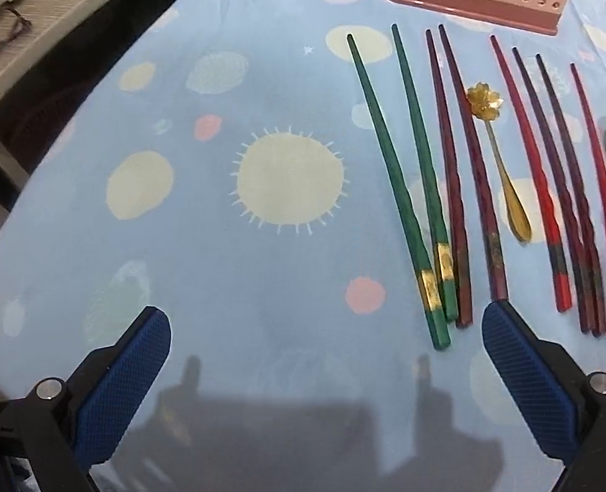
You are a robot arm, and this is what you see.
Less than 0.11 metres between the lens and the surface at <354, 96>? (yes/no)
no
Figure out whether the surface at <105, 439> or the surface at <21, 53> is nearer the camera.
the surface at <105, 439>
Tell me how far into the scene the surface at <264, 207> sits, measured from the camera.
about 0.208 metres
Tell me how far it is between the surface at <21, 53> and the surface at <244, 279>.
about 0.273 metres
